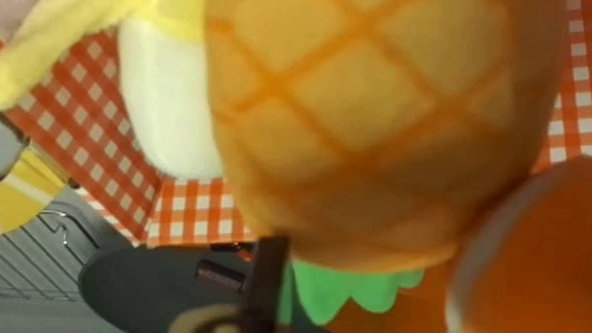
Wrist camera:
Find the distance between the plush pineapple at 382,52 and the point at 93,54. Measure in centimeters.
16.5
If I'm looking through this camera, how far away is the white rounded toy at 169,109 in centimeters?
19.7
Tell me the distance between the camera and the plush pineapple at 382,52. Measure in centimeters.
13.2
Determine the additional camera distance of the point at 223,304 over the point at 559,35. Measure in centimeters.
42.8
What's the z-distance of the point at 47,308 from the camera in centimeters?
65.6
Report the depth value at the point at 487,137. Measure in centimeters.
13.5
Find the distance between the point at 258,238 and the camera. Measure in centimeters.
16.5
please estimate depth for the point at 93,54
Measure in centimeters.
27.0
